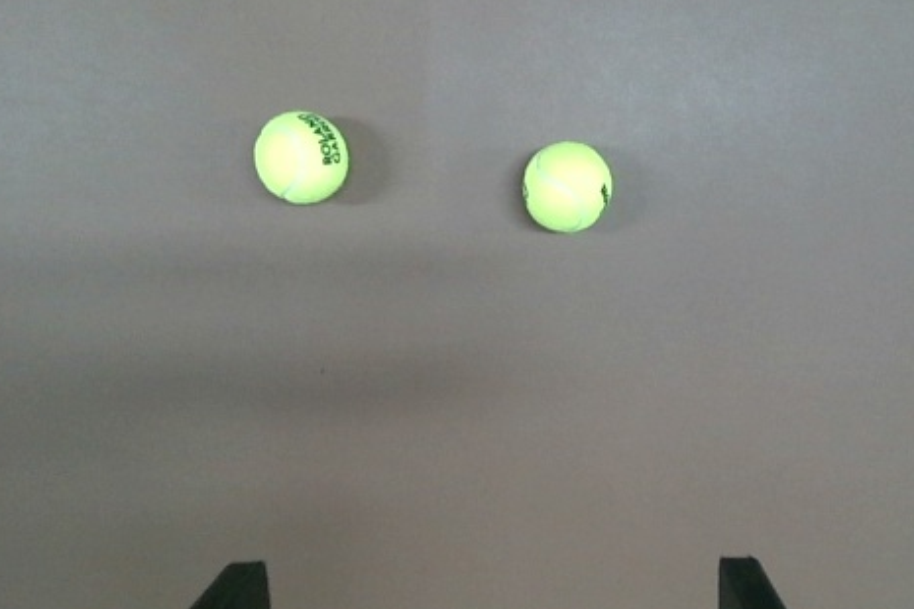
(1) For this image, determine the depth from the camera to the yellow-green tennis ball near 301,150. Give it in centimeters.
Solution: 54.2 centimeters
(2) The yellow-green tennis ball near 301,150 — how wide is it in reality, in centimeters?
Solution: 6.7 centimeters
